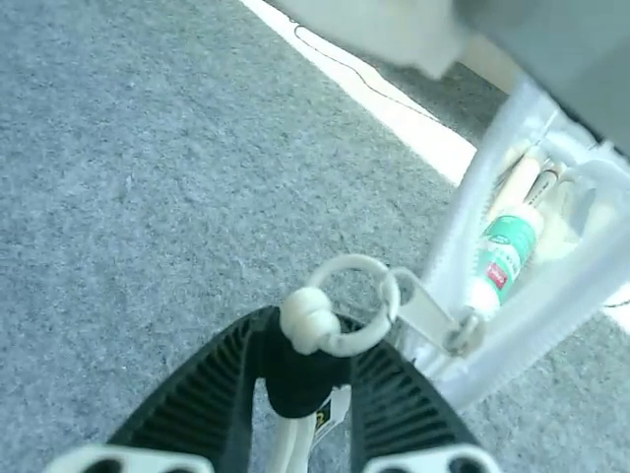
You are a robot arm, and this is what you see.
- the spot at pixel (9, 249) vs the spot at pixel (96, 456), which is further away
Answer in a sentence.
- It would be the spot at pixel (9, 249).
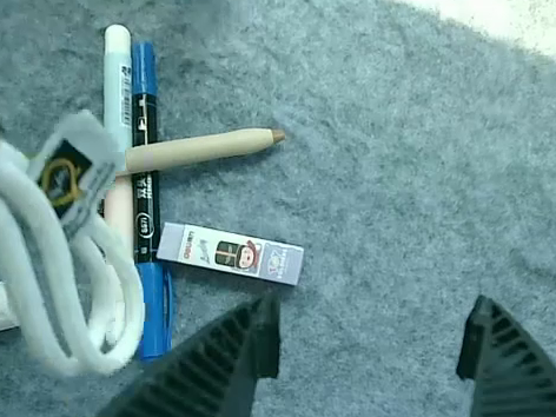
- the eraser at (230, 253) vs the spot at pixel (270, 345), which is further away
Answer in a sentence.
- It would be the eraser at (230, 253).
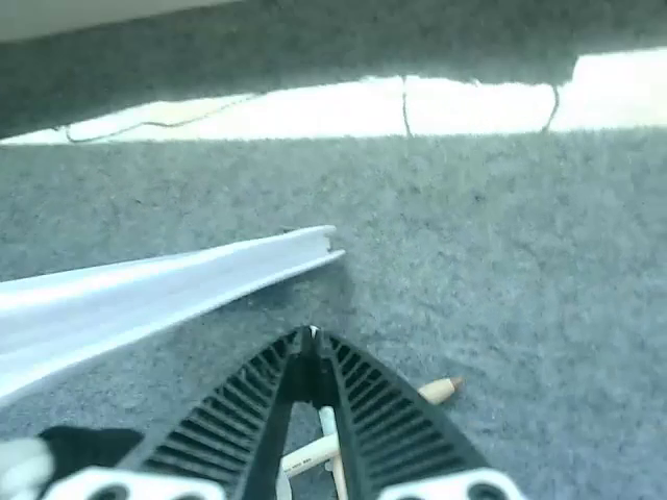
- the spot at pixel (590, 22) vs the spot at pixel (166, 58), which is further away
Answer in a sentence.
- It would be the spot at pixel (166, 58).
